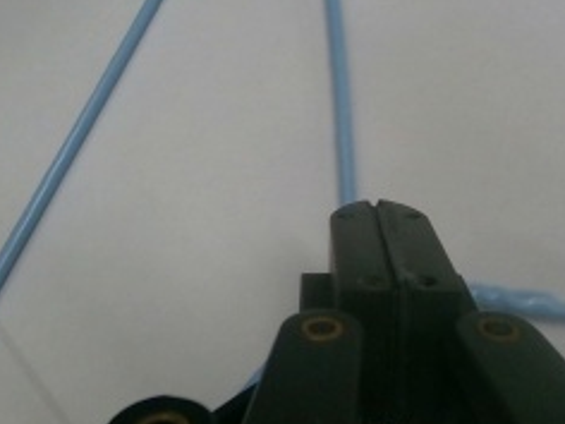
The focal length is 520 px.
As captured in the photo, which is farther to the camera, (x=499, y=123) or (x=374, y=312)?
(x=499, y=123)

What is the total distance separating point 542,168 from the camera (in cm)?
14.2

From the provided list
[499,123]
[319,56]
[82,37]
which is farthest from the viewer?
[82,37]

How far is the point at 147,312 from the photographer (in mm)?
147

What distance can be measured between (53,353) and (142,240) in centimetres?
3.8

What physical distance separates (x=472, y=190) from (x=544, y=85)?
4.2cm

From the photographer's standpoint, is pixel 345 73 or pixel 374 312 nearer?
pixel 374 312

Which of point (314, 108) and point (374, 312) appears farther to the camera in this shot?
point (314, 108)

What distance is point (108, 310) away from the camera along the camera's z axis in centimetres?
14.9

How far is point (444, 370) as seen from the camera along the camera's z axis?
2.80 inches

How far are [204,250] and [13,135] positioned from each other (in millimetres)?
80

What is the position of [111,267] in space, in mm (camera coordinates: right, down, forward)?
(-49, 16, 154)

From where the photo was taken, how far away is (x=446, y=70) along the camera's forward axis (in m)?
0.160

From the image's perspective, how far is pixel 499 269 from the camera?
0.134 m

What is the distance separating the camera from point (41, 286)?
0.156m

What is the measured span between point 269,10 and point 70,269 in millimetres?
106

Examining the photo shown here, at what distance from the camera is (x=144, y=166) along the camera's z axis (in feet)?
0.543

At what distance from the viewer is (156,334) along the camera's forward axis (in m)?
0.144

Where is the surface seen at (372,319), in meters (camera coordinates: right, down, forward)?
(0.013, 0.015, 0.072)

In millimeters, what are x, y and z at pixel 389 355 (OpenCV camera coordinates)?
(15, 20, 72)

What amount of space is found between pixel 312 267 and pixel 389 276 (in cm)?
7.0

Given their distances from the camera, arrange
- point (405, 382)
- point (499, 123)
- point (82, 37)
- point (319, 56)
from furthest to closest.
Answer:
point (82, 37) → point (319, 56) → point (499, 123) → point (405, 382)

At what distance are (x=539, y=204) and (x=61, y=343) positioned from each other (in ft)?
0.452
